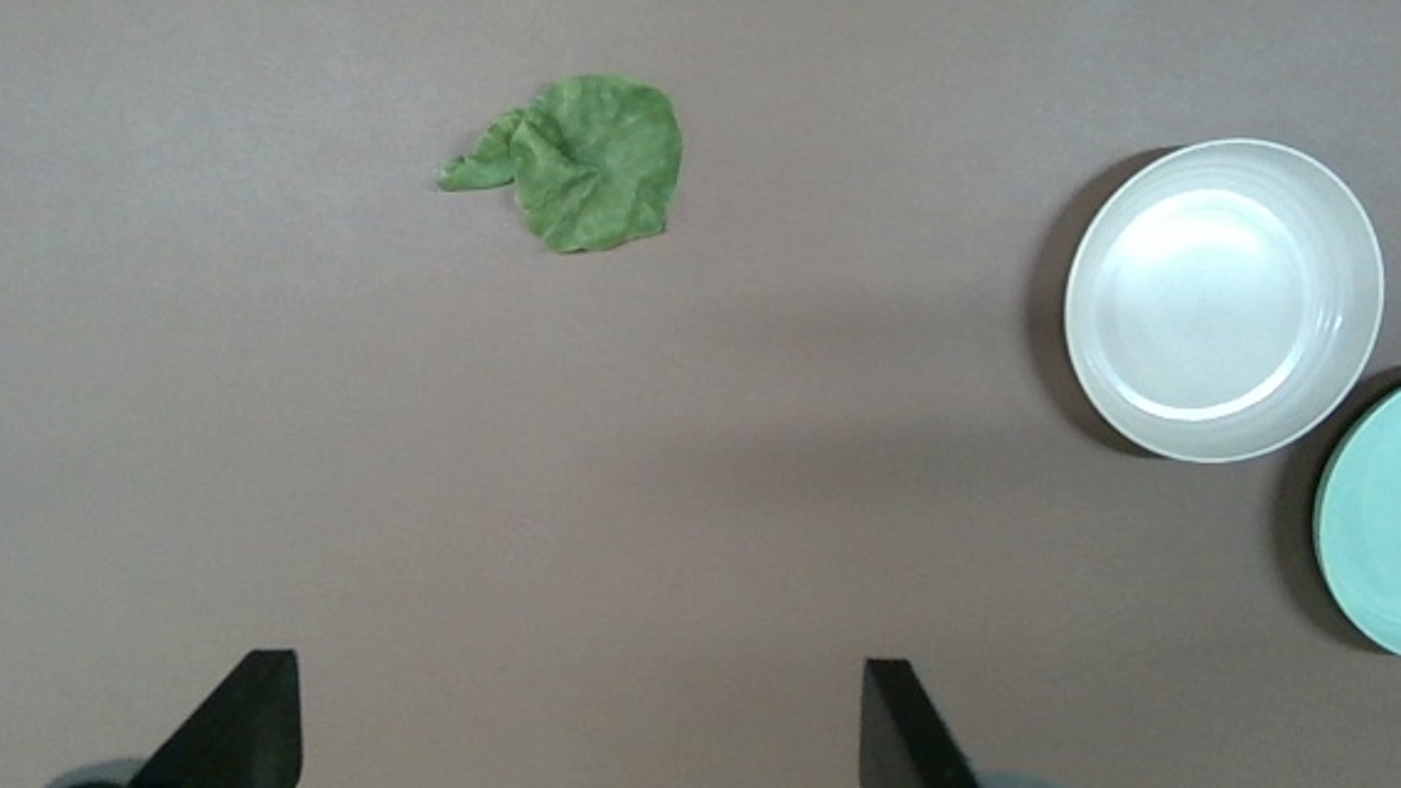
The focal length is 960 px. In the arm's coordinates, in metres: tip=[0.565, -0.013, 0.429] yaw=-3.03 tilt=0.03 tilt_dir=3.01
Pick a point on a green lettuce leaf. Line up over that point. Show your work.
Green lettuce leaf: at (589, 156)
Going straight down, the gripper lands at: (607, 379)
Gap right in the picture ≈ -0.008 m
Gap up in the picture ≈ 0.136 m
Picture right, in the arm's axes = (cos(yaw), sin(yaw)) = (cos(-3.03), sin(-3.03)) = (-0.994, -0.111)
Picture up, in the arm's axes = (-sin(yaw), cos(yaw)) = (0.111, -0.994)
Move = gap right × picture right + gap up × picture up = -0.008 × (-0.994, -0.111) + 0.136 × (0.111, -0.994) = (0.023, -0.134) m
Goal = tip + move = (0.565, -0.013) + (0.023, -0.134) = (0.588, -0.147) m
Distance to move = √(0.023² + (-0.134)²) = 0.136 m
Lined up before moving (within 0.02 m)? 0.136 ≥ 0.02, so no
